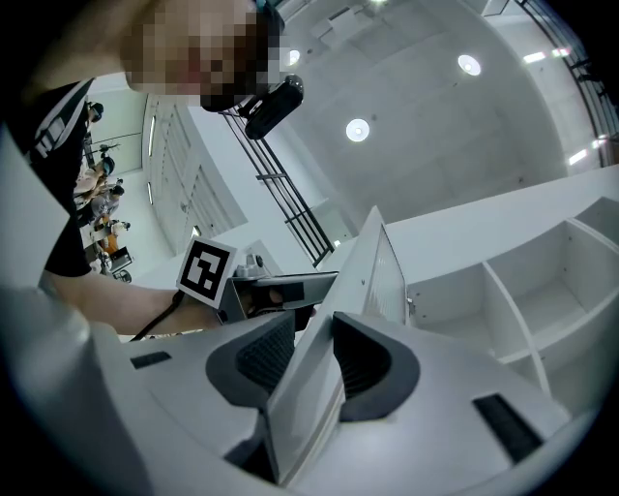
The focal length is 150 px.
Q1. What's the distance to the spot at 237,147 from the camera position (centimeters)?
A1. It's about 173.2 cm away.

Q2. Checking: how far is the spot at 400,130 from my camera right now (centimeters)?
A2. The depth is 302.2 cm.

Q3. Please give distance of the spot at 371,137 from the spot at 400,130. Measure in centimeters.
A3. 85.5 cm

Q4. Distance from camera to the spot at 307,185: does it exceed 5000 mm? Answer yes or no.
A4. no

